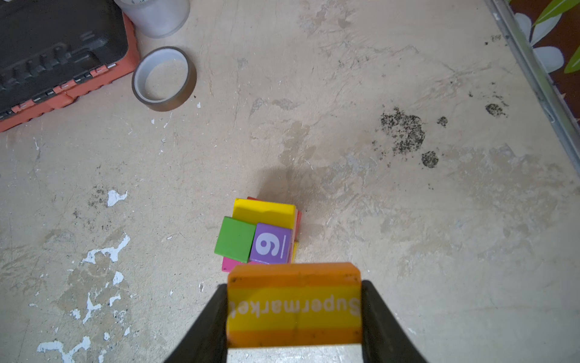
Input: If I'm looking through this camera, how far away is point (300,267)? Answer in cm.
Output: approximately 8.0 centimetres
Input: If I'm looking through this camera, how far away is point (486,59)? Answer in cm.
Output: approximately 25.7 centimetres
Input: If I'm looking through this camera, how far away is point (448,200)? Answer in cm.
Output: approximately 22.7 centimetres
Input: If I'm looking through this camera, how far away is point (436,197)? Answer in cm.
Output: approximately 22.8 centimetres
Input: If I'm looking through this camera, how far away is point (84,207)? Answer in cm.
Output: approximately 28.1 centimetres
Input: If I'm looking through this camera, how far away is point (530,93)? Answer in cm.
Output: approximately 24.0 centimetres
